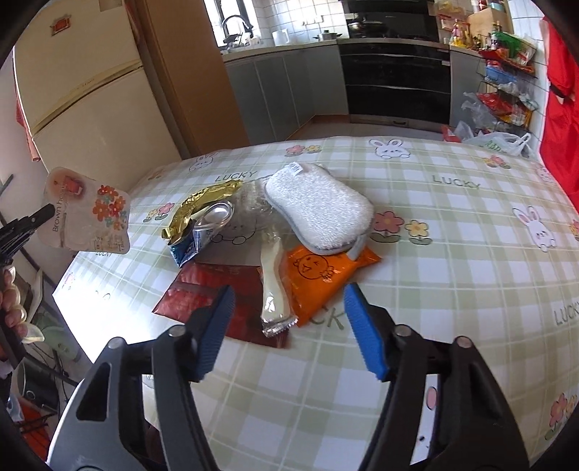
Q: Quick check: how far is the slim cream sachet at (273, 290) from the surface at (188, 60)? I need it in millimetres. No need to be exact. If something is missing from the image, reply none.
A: 904
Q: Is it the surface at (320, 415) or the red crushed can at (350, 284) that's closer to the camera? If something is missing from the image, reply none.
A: none
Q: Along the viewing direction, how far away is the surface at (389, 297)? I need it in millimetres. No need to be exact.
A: 190
